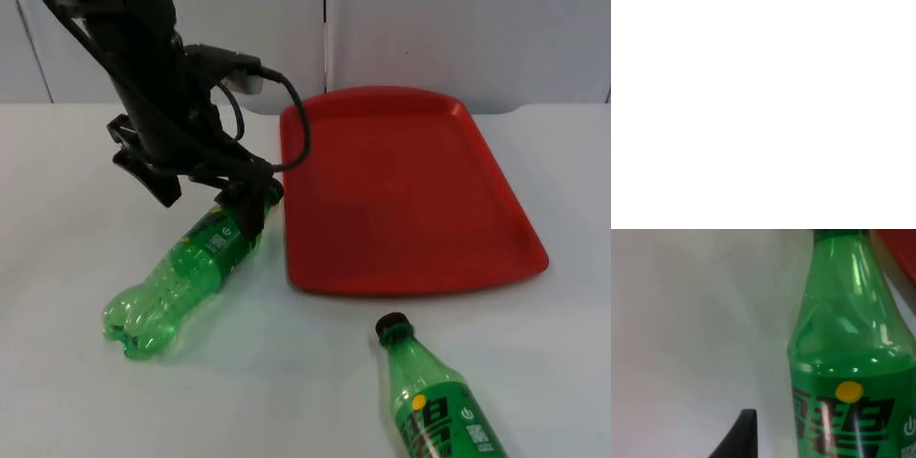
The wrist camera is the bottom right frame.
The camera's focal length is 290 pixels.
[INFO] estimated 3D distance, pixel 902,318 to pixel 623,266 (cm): 15.5
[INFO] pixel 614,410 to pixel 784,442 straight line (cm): 10.1
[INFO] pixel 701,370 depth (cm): 16.8
